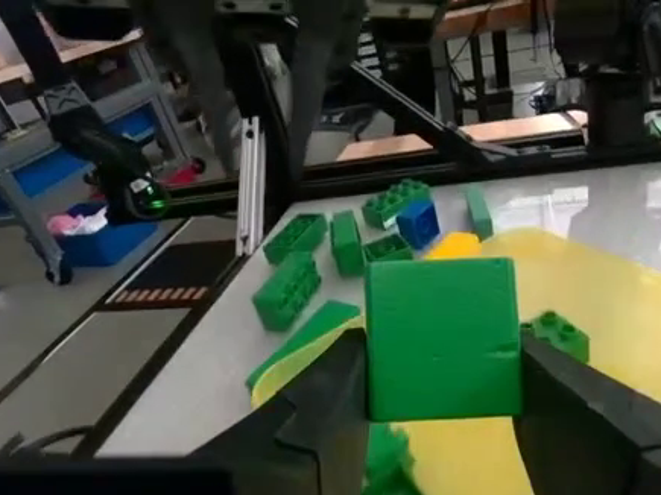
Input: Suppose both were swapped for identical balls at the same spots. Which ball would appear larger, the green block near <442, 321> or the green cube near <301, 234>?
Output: the green block
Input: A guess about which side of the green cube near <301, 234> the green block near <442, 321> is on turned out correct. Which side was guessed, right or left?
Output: right
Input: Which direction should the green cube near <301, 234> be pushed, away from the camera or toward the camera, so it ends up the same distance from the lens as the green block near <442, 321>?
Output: toward the camera
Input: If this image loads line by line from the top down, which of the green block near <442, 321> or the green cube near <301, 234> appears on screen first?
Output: the green cube
